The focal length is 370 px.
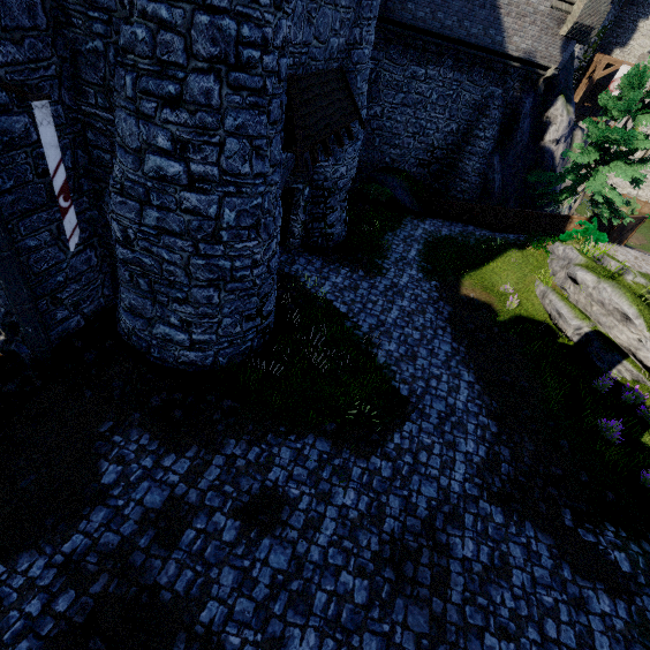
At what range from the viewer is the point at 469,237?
66.7 ft

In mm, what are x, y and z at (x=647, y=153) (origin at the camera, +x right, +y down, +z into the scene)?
(29102, -15391, 34485)

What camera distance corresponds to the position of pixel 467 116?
22.2m

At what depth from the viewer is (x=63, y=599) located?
19.2ft

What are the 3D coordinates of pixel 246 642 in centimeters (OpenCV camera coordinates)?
(-133, 536, 600)

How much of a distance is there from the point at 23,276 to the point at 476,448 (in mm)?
11669

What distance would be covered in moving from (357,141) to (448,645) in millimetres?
15721

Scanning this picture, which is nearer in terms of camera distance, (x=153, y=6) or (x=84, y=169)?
(x=153, y=6)

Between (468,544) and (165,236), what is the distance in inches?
371

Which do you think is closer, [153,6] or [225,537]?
[153,6]

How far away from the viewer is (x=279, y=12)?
21.7 ft

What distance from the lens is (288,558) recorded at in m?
7.09

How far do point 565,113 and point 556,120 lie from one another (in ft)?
1.78

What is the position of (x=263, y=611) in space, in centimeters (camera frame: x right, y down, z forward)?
(-110, 511, 637)

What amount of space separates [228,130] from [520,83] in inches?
859

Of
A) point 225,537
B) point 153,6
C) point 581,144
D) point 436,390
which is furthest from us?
point 581,144

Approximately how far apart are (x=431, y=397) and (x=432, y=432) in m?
1.33

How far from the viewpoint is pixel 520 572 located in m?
7.72

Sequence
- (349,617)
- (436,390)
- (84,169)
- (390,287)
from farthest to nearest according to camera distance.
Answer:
1. (390,287)
2. (436,390)
3. (84,169)
4. (349,617)

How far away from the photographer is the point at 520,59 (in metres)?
20.2

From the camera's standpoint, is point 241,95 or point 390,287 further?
point 390,287

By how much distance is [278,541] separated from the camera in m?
7.27

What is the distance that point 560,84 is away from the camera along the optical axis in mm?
22950
